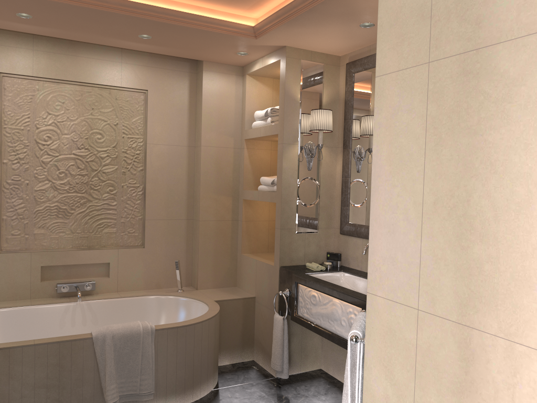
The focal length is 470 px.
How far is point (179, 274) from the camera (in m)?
3.889
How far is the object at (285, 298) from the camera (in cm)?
338.1
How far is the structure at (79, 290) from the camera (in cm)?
357.8
